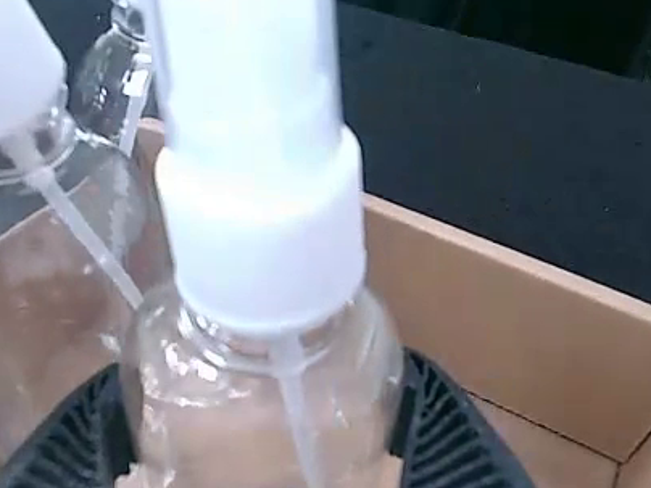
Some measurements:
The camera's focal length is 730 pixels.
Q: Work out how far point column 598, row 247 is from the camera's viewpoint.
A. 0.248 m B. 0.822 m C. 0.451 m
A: A. 0.248 m
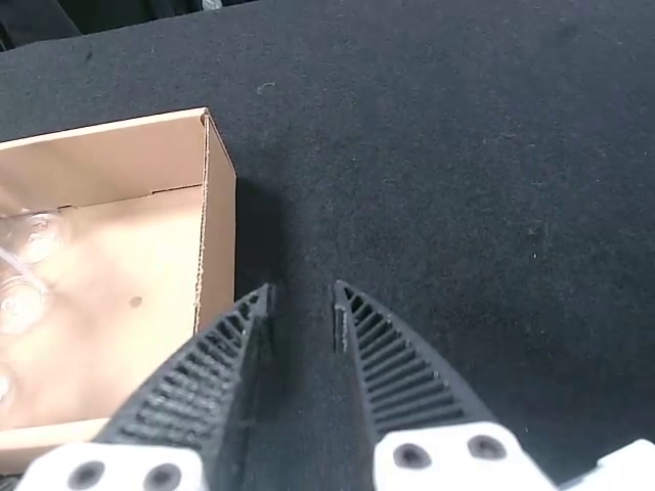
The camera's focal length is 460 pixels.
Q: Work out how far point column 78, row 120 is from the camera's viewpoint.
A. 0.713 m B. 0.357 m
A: B. 0.357 m
